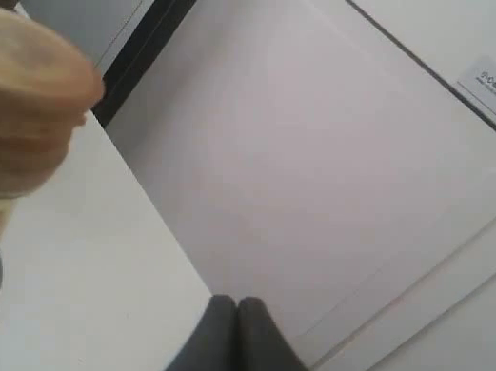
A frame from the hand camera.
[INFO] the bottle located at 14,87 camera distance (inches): 3.9
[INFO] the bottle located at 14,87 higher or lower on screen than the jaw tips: higher
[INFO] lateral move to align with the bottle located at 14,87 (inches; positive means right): -1.8
